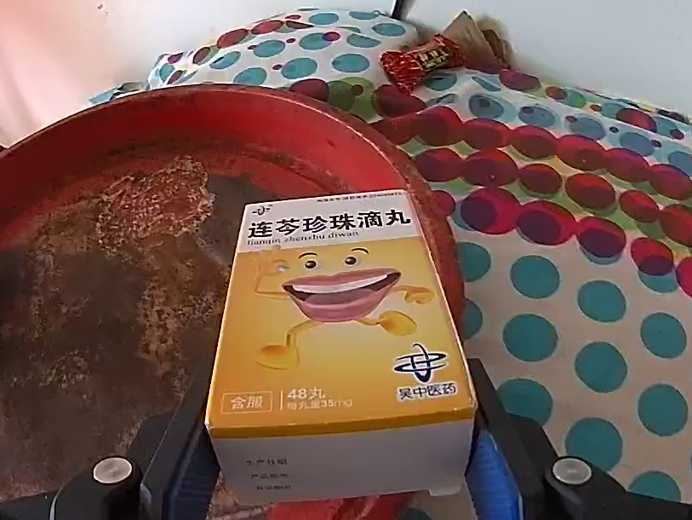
The big worn red tray or the box seen at column 340, row 382, farther from camera? Use a full sentence.
Of the big worn red tray and the box seen at column 340, row 382, the more remote from the camera is the big worn red tray.
Can you estimate how wide the box seen at column 340, row 382 actually is? Use a full sentence.
Side to side, the width of the box seen at column 340, row 382 is about 5.0 centimetres.
